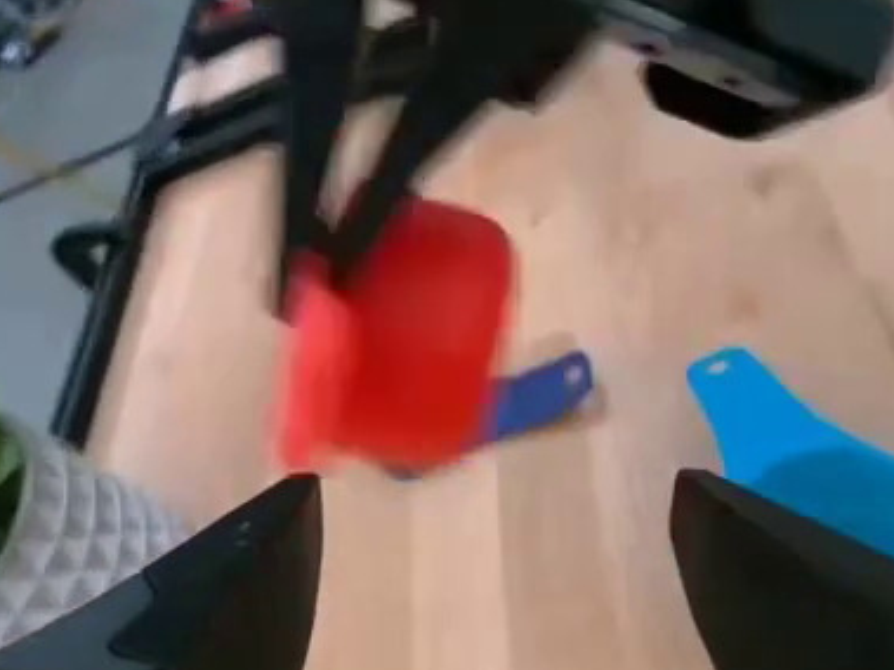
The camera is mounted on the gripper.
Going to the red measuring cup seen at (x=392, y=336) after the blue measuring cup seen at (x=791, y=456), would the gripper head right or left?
left
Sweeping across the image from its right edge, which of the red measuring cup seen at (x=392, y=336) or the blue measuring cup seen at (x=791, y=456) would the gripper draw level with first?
the blue measuring cup
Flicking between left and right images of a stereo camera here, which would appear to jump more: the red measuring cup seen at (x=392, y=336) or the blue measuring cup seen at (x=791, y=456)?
the red measuring cup
